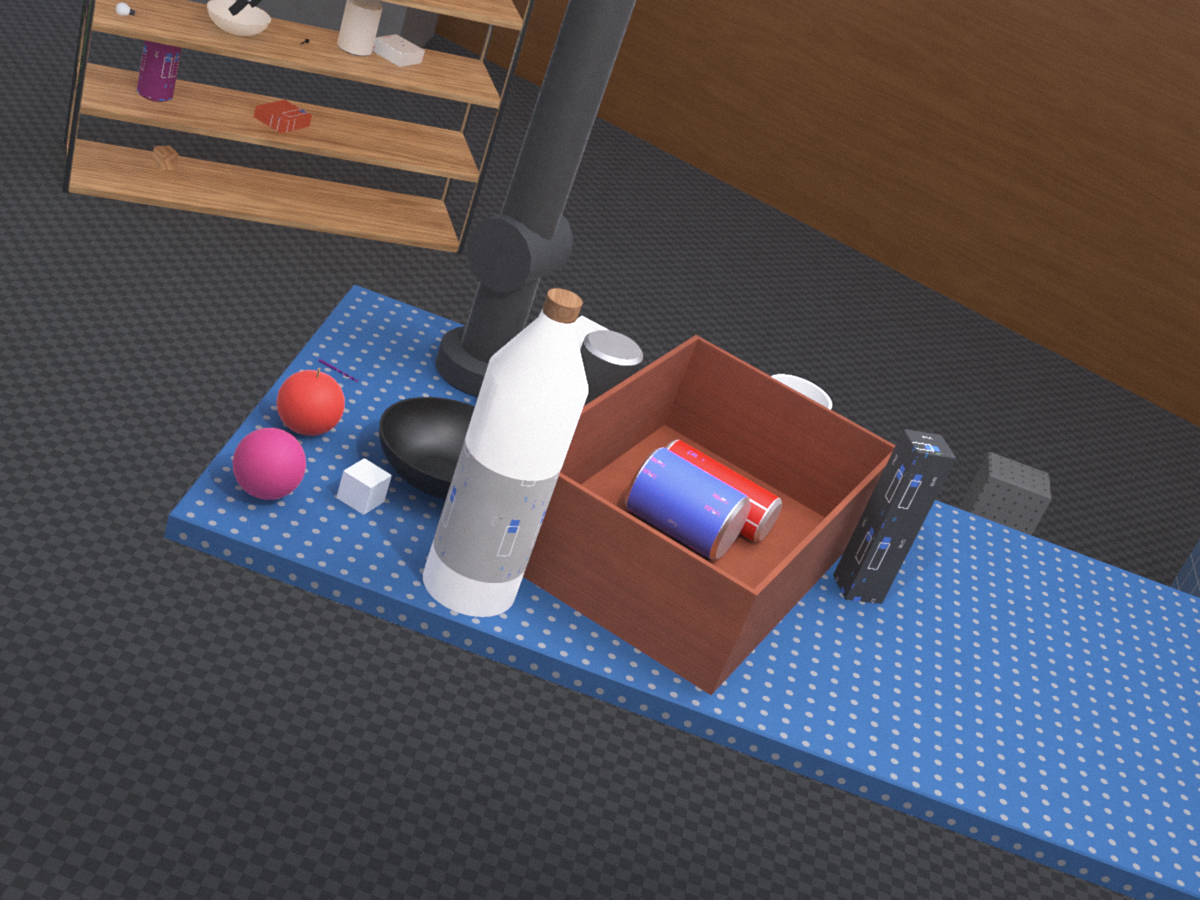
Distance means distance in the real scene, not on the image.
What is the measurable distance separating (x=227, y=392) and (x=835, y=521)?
157.9cm

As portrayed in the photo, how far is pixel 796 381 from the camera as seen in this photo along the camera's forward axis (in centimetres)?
184.0

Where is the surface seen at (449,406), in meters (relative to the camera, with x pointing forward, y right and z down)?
(1.652, -0.155, -0.045)

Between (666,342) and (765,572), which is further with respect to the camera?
(666,342)

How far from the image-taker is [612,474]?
171.1 cm

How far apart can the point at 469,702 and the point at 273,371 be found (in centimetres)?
87.9

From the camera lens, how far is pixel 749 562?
65.01 inches

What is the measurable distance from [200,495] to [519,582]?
304 mm

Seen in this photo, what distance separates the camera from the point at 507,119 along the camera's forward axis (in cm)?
434.0

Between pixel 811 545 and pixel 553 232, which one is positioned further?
pixel 553 232

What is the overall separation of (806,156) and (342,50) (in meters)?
1.441

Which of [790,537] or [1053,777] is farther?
[790,537]

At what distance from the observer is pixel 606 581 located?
1.472 m

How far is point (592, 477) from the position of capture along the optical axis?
1694mm

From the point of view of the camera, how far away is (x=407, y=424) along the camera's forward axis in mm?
1632

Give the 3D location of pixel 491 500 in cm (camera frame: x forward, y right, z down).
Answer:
(138.1, -9.3, 4.3)

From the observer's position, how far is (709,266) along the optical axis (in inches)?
155.27

